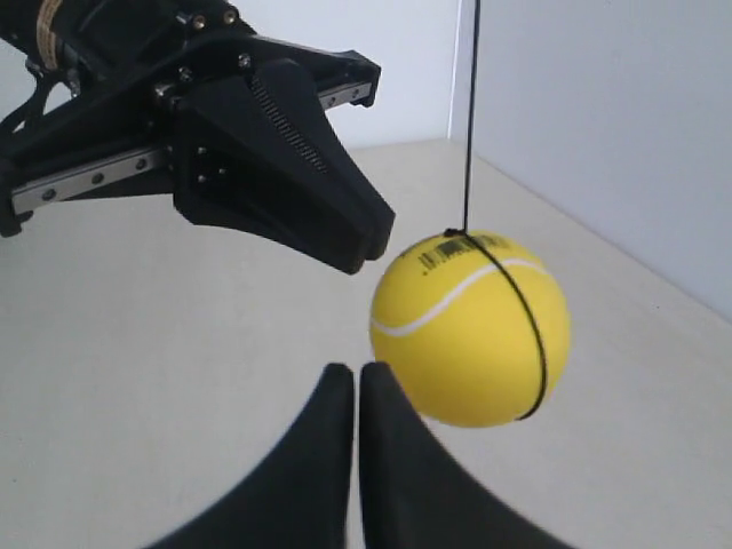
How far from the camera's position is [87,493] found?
1.053 ft

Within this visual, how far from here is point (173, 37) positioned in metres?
0.191

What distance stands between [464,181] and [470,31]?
0.787 ft

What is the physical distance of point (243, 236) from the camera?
620 mm

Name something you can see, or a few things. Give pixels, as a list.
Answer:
- ball (469,332)

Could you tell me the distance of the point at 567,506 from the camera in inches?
12.56

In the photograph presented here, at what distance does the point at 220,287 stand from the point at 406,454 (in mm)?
463

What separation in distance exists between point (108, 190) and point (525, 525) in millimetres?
166

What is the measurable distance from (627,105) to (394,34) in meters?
0.396

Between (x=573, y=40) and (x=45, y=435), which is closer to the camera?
(x=45, y=435)

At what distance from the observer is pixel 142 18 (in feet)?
0.649

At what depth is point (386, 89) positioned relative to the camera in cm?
89.0

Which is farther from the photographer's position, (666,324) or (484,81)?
(484,81)

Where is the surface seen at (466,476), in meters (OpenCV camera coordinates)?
(0.014, 0.030, 0.076)

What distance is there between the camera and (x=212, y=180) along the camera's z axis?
19.4cm

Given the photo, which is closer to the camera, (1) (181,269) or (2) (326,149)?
(2) (326,149)

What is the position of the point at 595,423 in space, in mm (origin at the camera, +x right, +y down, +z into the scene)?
(153, 114, 376)

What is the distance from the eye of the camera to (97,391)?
39.6cm
